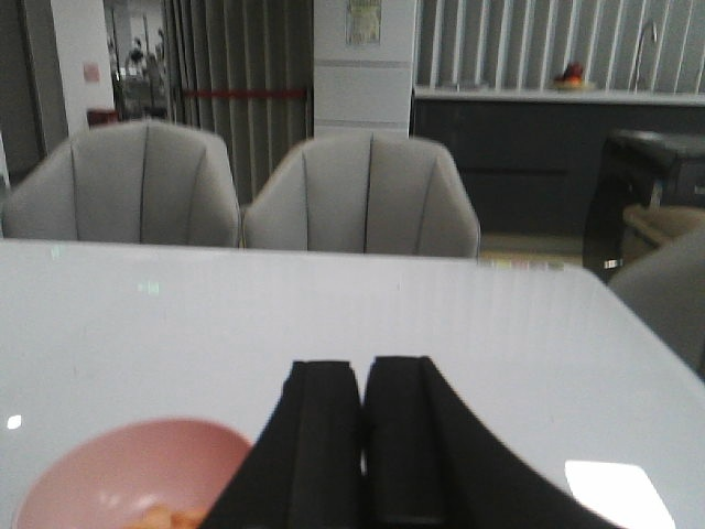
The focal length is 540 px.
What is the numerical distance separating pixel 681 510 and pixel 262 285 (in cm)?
53.1

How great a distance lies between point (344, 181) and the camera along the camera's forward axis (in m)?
1.17

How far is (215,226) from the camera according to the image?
110.3 cm

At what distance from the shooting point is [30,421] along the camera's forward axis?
45.8cm

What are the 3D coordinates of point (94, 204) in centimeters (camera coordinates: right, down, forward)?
(-55.2, -10.2, 118.1)

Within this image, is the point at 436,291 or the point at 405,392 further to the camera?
the point at 436,291

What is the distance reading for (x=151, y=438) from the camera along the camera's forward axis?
1.205 ft

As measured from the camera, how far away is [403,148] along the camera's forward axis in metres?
1.16

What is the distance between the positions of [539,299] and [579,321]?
7.0 cm

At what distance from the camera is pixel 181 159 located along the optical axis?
117.6 centimetres

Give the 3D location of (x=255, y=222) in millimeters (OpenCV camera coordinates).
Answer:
(-190, -60, 1088)

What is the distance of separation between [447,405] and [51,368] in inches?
21.66

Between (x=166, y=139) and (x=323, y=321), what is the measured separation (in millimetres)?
740

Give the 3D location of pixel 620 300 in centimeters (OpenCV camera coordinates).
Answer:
(36.4, 6.5, 73.4)

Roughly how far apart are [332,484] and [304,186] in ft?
3.60

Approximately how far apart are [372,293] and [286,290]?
118mm

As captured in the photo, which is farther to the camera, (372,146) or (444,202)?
(372,146)

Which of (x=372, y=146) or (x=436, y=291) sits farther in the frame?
(x=372, y=146)

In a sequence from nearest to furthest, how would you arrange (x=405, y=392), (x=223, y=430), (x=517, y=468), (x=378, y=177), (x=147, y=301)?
(x=517, y=468) < (x=405, y=392) < (x=223, y=430) < (x=147, y=301) < (x=378, y=177)

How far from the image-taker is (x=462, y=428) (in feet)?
0.28

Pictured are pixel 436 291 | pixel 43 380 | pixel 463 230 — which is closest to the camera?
pixel 43 380

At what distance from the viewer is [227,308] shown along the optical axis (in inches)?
26.87

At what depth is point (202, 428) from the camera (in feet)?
1.22
